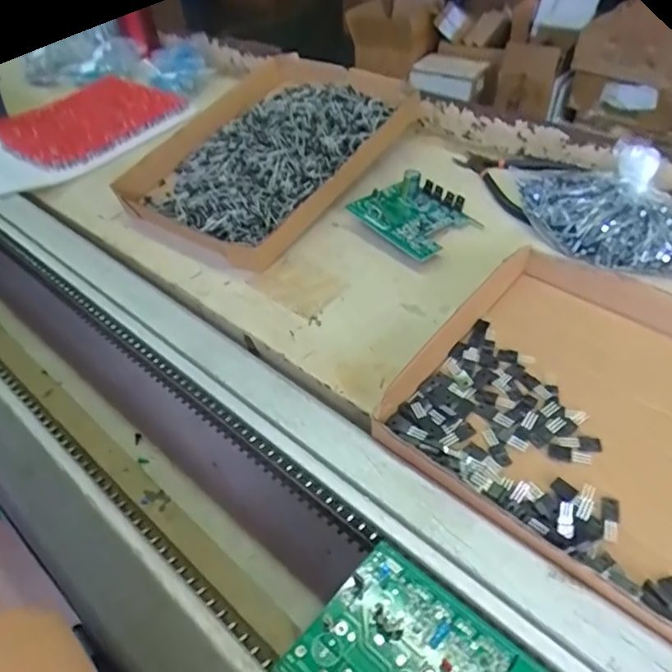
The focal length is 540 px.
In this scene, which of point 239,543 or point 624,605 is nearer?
point 624,605

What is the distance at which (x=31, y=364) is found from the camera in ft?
2.060

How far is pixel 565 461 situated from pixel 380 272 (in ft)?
0.805

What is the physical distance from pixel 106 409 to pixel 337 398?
292 mm

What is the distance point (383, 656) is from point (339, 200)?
0.463m

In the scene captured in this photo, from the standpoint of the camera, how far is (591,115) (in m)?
2.439

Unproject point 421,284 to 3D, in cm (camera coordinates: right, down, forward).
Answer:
(8.1, -4.9, 51.3)

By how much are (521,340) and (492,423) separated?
8.4 centimetres

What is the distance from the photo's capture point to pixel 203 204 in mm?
607

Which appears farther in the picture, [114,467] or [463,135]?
[463,135]

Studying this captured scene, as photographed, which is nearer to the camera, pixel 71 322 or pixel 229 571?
pixel 229 571

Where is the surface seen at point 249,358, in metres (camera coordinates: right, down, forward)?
(-0.070, 0.018, 0.438)

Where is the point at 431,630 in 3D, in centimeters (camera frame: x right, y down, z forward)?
(5.3, 16.3, 29.7)

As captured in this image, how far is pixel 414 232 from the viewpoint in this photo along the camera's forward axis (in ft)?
1.762

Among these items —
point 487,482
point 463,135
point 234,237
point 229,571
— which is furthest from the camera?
point 463,135

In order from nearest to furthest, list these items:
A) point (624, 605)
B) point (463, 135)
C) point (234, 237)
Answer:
point (624, 605) < point (234, 237) < point (463, 135)

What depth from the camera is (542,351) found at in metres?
0.428

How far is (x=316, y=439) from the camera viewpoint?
0.382m

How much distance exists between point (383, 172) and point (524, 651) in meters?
0.564

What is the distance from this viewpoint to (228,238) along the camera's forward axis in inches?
22.27

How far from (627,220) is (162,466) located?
1.615 ft

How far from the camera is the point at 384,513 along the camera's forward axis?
0.340 metres

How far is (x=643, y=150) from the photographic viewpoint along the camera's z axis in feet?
1.605
